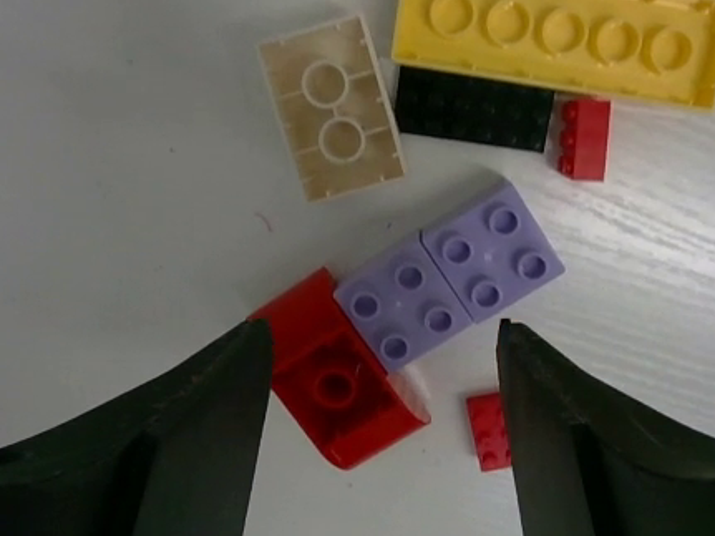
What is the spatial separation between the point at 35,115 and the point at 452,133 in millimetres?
132

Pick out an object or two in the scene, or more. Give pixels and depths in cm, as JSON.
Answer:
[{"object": "red brick", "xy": [339, 377], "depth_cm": 20.4}, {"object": "small red plate", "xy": [488, 430], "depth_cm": 21.8}, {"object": "cream brick", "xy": [330, 107], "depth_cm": 18.2}, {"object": "long yellow brick", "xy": [563, 25], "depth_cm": 17.8}, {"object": "black brick", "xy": [475, 108], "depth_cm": 19.3}]

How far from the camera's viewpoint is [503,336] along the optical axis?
13.7 cm

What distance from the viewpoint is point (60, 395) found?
9.31 inches

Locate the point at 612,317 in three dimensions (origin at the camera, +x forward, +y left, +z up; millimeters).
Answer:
(209, -84, -16)

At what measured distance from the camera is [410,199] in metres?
0.21

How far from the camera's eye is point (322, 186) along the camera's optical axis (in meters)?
0.19

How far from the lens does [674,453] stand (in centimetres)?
6.9

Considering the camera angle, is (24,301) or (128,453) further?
(24,301)

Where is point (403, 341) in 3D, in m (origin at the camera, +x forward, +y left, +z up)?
(0.197, -0.014, -0.022)

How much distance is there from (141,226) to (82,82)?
0.158ft

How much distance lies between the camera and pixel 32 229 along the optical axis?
0.22 m

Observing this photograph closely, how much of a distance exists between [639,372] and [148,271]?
168 millimetres

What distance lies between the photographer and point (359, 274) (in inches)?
7.77

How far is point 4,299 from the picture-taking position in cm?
23.0

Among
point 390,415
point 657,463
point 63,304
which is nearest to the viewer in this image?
point 657,463

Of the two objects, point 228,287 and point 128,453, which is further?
point 228,287

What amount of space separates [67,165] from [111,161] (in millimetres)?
15
